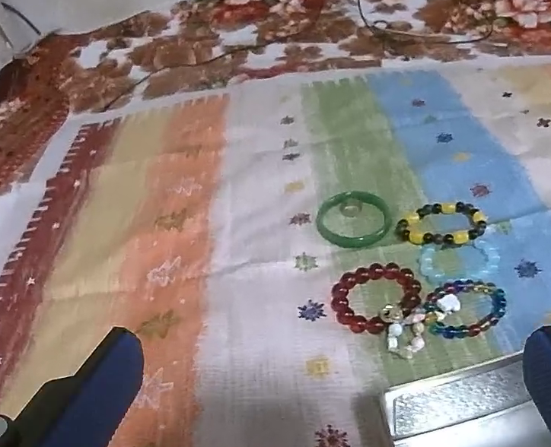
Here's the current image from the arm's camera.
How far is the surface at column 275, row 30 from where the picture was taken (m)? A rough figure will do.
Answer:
0.95
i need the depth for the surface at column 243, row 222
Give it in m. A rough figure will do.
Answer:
0.48
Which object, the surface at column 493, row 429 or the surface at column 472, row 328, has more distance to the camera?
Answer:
surface at column 472, row 328
